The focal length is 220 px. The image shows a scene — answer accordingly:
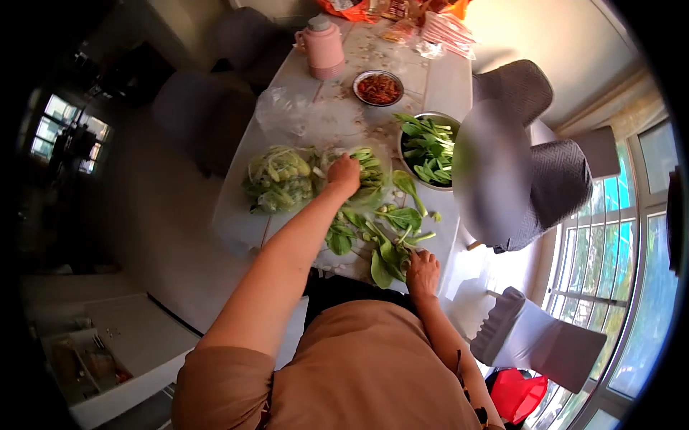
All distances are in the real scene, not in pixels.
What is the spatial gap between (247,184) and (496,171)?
118.9 cm

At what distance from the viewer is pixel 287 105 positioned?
625mm

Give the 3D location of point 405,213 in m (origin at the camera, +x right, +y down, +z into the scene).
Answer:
(0.172, -0.021, 0.632)

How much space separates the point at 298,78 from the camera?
0.696 metres

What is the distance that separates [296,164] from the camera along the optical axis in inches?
22.15

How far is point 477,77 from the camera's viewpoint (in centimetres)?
94.1

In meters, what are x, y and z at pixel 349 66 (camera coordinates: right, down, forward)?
(0.009, -0.606, 0.718)

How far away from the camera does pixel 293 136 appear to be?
667 mm

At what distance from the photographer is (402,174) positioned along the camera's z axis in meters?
0.632

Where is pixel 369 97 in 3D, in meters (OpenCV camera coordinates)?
(0.076, -0.409, 0.655)

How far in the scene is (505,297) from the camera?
1.038 m

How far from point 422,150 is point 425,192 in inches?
5.40

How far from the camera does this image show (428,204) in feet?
2.125

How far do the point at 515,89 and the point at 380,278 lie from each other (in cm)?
128.2

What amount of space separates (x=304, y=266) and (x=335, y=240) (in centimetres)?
28.2

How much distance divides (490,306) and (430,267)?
106.5cm

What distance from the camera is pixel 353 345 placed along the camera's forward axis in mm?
307

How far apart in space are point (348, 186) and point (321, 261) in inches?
10.06
